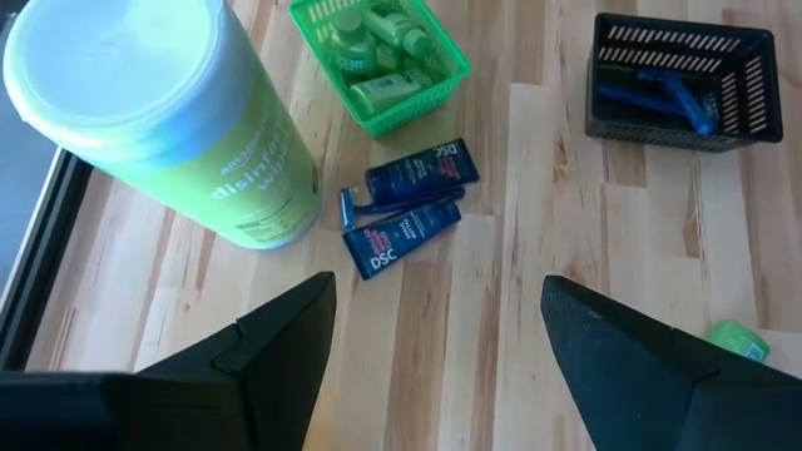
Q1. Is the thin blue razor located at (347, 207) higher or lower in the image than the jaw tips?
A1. higher

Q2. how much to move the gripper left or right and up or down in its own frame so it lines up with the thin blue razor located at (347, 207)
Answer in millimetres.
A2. left 62 millimetres, down 53 millimetres

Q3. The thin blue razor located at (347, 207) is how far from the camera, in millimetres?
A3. 372 millimetres

